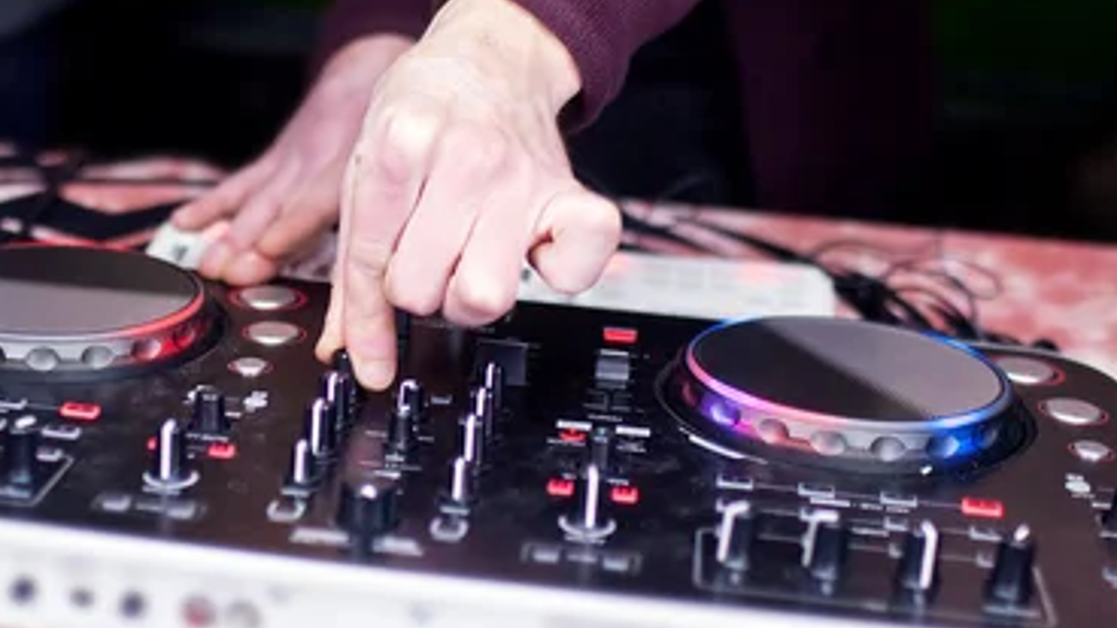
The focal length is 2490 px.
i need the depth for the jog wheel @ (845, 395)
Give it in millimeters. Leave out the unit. 753
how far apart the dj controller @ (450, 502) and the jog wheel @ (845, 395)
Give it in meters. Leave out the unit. 0.134
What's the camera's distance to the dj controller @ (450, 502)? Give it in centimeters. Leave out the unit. 70.2
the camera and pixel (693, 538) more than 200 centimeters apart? No
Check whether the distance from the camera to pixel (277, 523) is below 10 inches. No
